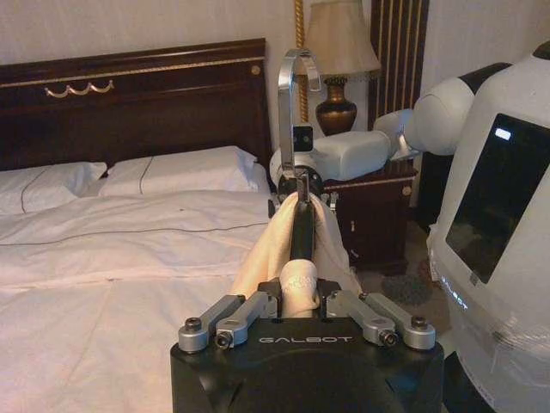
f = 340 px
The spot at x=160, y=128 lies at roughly 1.88 m from the camera.
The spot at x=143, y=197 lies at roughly 1.39 m from the camera.
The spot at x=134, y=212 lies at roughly 1.25 m from the camera.
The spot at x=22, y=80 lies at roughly 1.70 m from the camera.
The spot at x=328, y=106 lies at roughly 1.71 m from the camera.
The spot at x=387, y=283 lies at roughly 1.81 m from the camera.
